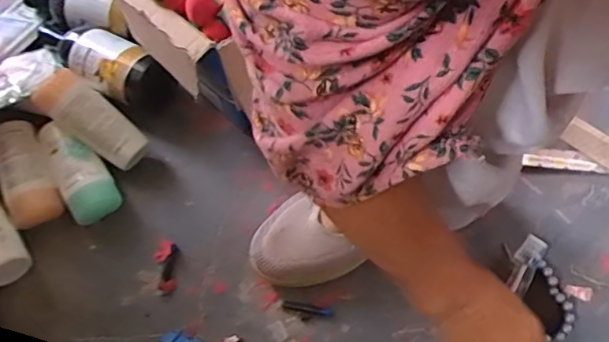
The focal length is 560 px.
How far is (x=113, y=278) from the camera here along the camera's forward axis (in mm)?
550

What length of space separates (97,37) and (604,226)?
1.848 feet

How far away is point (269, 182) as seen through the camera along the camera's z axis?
58.6cm

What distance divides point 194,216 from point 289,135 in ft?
1.086

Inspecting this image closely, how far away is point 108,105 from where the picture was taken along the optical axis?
0.590 meters

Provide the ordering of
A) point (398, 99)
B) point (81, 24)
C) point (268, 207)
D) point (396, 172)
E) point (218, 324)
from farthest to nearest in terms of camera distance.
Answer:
point (81, 24) > point (268, 207) > point (218, 324) > point (396, 172) > point (398, 99)

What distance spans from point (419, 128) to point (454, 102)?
0.067 feet

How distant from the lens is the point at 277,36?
219mm

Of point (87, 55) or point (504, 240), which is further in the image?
point (87, 55)

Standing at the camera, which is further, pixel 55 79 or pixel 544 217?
pixel 55 79

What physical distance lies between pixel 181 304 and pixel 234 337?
6.2 centimetres

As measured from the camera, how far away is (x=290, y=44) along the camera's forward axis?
0.690ft

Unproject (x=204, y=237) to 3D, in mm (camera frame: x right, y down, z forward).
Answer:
(-97, 66, 565)

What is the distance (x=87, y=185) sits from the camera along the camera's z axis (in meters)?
0.576

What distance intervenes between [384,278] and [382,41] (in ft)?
1.178

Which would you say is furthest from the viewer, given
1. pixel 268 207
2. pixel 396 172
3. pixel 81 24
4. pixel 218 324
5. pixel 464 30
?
pixel 81 24

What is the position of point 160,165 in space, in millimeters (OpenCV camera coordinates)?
(-149, -6, 604)

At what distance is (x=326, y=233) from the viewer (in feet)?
1.652

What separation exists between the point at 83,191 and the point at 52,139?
68mm

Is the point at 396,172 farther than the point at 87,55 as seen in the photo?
No

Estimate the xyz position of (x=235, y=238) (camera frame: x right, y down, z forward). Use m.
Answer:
(-0.067, 0.066, 0.562)

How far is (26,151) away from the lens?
0.593m

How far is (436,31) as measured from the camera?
0.203 meters
